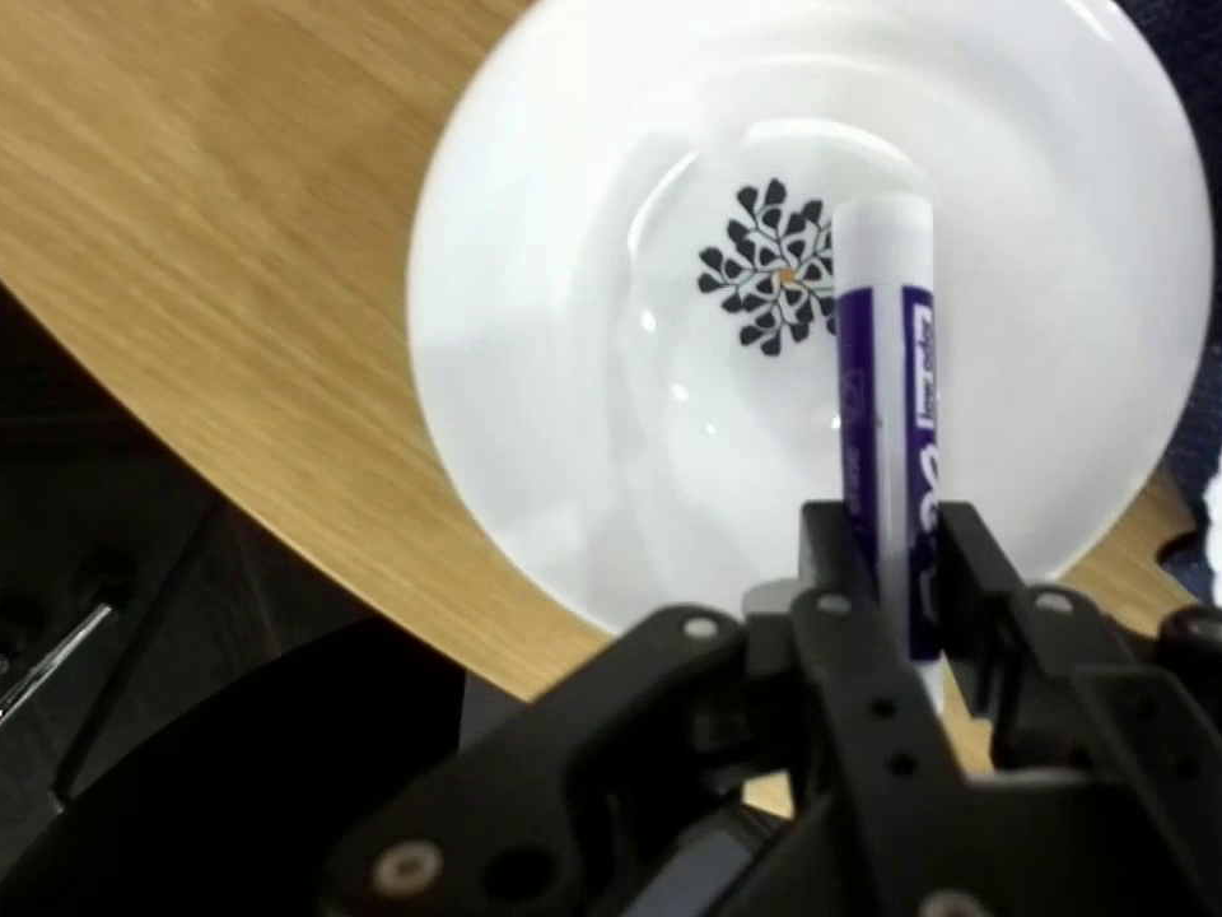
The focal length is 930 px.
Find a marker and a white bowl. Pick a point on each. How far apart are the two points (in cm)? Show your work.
Marker: at (889, 408), depth ≈ 15.3 cm
White bowl: at (531, 333), depth ≈ 17.2 cm
Offset in the image plane ≈ 6.4 cm
Depth offset = 17.2 - 15.3 = 1.9 cm
Straight-line distance = sqrt(offset in the image plane^2 + depth offset^2) = sqrt(6.4^2 + 1.9^2) = 6.7 cm
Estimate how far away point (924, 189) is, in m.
0.200
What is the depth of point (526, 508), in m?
0.170
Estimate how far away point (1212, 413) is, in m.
0.214
